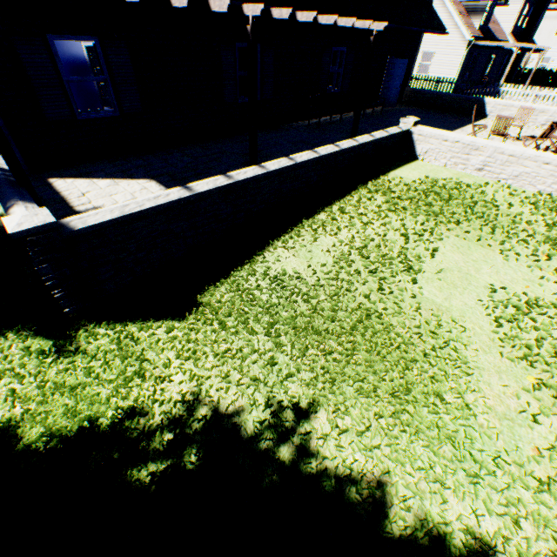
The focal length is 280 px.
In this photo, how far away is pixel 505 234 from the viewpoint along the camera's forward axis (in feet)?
18.6

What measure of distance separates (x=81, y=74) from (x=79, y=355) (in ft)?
41.3

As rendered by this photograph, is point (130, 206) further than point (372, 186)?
No

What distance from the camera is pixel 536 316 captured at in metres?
4.14

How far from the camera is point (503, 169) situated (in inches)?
300

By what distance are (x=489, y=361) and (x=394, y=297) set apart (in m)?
1.44

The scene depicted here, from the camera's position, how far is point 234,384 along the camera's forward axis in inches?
136

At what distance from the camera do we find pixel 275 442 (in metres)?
3.08

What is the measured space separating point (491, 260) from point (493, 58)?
31.8 metres

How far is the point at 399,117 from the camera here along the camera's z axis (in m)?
13.9

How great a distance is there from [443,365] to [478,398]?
1.58 feet

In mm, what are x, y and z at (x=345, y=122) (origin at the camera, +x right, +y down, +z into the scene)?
(3046, -7056, 12578)

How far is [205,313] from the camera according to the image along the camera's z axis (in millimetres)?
4273

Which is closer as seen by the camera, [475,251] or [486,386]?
[486,386]

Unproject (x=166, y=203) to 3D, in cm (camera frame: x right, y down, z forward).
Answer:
(-169, -114, 420)

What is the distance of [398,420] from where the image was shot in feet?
10.4

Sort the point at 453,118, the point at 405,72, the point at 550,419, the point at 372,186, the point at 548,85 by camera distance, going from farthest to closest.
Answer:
the point at 548,85
the point at 405,72
the point at 453,118
the point at 372,186
the point at 550,419

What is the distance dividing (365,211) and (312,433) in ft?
15.7

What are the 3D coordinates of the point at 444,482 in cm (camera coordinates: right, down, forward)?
(163, 200, 273)

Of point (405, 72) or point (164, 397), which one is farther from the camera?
point (405, 72)

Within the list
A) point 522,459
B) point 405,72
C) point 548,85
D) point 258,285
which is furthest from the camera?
point 548,85

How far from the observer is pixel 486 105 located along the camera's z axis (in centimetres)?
1469

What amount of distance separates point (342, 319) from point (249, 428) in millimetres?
1956
